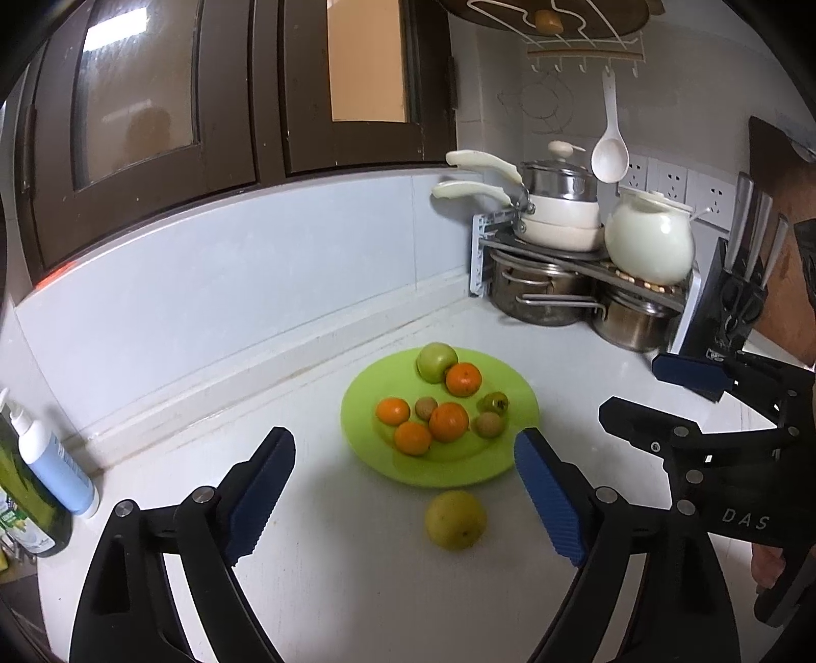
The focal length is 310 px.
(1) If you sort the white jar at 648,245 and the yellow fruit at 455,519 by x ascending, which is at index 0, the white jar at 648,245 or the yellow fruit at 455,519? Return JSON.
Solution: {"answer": "the yellow fruit"}
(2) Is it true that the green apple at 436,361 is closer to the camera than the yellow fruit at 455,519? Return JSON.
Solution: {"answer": "no"}
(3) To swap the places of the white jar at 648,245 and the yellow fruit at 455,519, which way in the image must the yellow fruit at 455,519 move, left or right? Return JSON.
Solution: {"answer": "right"}
